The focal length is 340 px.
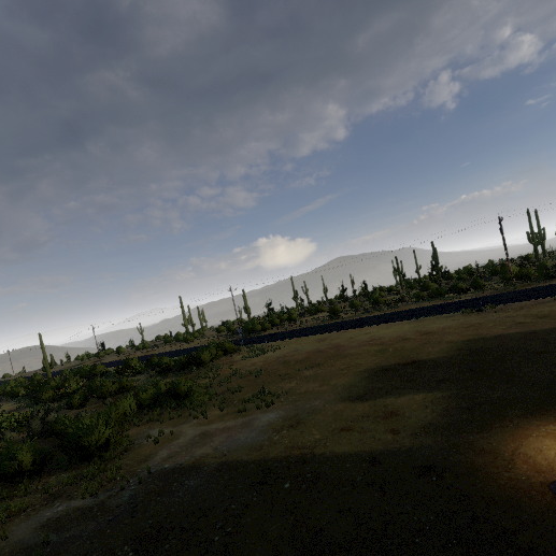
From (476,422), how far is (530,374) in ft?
14.9

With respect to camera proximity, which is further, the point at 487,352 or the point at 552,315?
the point at 552,315

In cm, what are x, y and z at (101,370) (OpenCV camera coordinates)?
(-2418, 1293, 4740)

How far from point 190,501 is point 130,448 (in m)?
7.95

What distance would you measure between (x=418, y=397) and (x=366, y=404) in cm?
214

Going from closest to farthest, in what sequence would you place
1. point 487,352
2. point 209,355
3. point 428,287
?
point 487,352
point 209,355
point 428,287

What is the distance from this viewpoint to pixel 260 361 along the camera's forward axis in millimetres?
29994

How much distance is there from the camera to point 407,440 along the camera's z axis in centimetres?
1033

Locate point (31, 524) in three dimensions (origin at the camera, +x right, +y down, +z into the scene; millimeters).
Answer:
(-8181, 8240, 11191)

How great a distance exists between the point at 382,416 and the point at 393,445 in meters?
2.34

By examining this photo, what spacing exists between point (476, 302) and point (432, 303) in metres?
8.02

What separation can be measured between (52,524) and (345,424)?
10353mm

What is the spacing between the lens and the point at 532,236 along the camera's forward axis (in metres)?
62.0

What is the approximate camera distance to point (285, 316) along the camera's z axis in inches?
2491

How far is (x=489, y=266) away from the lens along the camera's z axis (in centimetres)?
7223

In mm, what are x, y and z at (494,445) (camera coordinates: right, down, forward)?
(5788, 4505, 8729)

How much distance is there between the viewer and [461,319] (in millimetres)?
26552

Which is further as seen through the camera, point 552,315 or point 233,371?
point 233,371

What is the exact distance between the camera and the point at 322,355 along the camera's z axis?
26.6 meters

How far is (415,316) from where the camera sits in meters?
32.9

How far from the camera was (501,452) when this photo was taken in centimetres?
834

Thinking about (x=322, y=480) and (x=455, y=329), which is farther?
(x=455, y=329)

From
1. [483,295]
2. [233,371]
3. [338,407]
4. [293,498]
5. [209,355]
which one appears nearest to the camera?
[293,498]
